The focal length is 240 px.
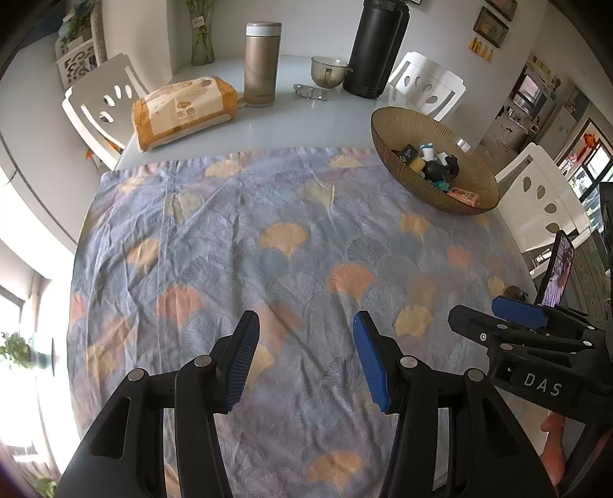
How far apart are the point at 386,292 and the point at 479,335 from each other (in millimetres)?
154

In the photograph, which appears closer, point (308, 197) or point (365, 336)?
point (365, 336)

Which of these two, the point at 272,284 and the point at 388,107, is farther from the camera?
the point at 388,107

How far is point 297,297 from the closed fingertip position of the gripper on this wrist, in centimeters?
11.2

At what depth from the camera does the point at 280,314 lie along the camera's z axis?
229mm

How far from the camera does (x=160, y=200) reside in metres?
0.27

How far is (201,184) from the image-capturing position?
293 mm

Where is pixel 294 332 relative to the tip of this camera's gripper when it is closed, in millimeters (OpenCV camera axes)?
(-9, 40, 93)

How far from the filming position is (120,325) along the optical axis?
19.0cm

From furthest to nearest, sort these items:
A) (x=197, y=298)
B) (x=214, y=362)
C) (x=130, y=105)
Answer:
(x=130, y=105) → (x=197, y=298) → (x=214, y=362)

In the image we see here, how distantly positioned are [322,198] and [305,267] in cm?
10.7

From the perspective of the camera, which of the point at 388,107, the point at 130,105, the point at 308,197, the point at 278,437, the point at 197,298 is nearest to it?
the point at 278,437

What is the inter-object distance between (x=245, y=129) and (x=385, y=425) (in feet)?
1.59

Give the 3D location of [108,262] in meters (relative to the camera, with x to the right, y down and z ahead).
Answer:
(-0.243, 0.008, 0.219)

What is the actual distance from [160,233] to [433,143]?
1.690 ft

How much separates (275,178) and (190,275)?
0.566 ft

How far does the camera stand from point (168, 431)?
151mm

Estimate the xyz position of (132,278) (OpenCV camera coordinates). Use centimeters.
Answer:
(-19.8, 2.6, 21.8)

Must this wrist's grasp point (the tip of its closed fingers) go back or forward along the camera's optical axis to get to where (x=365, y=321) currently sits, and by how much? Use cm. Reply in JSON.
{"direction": "back", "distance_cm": 2.1}

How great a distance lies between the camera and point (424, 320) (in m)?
0.25

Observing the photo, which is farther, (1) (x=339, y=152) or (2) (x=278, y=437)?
(1) (x=339, y=152)

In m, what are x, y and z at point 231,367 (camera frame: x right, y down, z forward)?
(-0.027, 0.041, 0.078)

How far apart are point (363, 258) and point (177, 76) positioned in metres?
0.81

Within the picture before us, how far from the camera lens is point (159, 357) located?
0.18m

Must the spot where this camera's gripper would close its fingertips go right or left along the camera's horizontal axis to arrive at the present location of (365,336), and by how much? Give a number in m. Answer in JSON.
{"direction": "right", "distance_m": 0.028}

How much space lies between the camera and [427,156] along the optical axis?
35.0cm

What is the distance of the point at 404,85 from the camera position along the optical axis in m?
0.70
